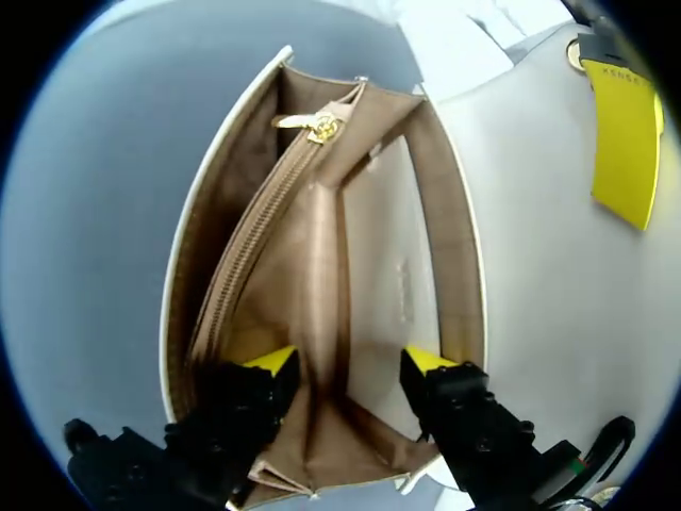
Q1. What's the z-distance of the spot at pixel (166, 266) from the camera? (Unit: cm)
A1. 12.2 cm

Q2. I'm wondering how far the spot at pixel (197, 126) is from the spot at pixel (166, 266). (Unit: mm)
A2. 120 mm

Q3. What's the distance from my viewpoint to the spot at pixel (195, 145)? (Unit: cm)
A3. 13.2 cm

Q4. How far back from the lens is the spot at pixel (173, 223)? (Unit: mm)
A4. 126 mm

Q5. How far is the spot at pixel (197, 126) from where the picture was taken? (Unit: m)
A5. 0.132 m

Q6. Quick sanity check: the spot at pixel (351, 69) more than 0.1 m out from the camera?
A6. yes

